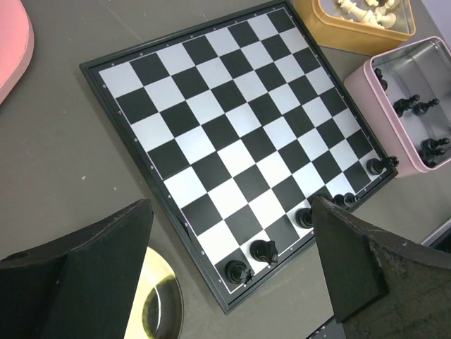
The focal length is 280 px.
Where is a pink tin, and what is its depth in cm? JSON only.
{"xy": [416, 68], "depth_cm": 49.7}
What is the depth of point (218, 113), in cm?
33.9
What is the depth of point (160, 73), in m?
0.330
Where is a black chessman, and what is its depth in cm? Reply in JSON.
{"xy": [403, 105], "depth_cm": 44.1}
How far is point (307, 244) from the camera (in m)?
0.334
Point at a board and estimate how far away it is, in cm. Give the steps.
Position in the image: (238, 123)
Edges: (184, 31), (311, 244)
Apparent size = √((311 − 184)² + (244 − 31)²) = 248 px
True size ≈ 31.1 cm
Distance = focal length × true size ÷ apparent size = 280 × 31.1 ÷ 248 = 35.1 cm
